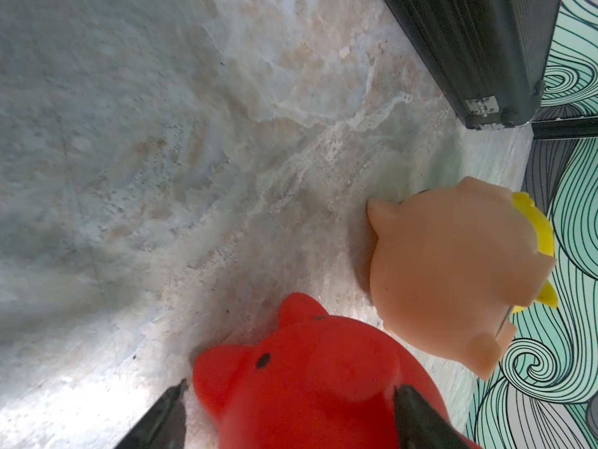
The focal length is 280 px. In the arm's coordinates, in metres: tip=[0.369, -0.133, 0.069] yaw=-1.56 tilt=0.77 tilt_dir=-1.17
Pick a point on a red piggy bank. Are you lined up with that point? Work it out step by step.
Red piggy bank: pixel (295, 396)
Spot straight below the gripper: (285, 396)
Gap right in the picture ≈ 0.003 m
Gap up in the picture ≈ 0.000 m
Picture right, in the arm's axes = (cos(yaw), sin(yaw)) = (cos(-1.56), sin(-1.56)) = (0.011, -1.000)
Picture up, in the arm's axes = (-sin(yaw), cos(yaw)) = (1.000, 0.011)
Move = gap right · picture right + gap up · picture up = 0.003 · (0.011, -1.000) + 0.000 · (1.000, 0.011) = (0.000, -0.003) m
Goal = tip + move = (0.369, -0.133) + (0.000, -0.003) = (0.369, -0.136) m
Distance to move = √(0.000² + (-0.003)²) = 0.003 m
Lined up (within 0.02 m)? 0.003 < 0.02, so yes
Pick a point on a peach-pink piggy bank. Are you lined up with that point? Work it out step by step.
Peach-pink piggy bank: pixel (459, 264)
Spot straight below the gripper: (285, 396)
Gap right in the picture ≈ 0.127 m
Gap up in the picture ≈ 0.021 m
Picture right, in the arm's axes = (cos(yaw), sin(yaw)) = (cos(-1.56), sin(-1.56)) = (0.011, -1.000)
Picture up, in the arm's axes = (-sin(yaw), cos(yaw)) = (1.000, 0.011)
Move = gap right · picture right + gap up · picture up = 0.127 · (0.011, -1.000) + 0.021 · (1.000, 0.011) = (0.022, -0.127) m
Goal = tip + move = (0.369, -0.133) + (0.022, -0.127) = (0.391, -0.260) m
Distance to move = √(0.022² + (-0.127)²) = 0.129 m
Lined up (within 0.02 m)? 0.129 ≥ 0.02, so no
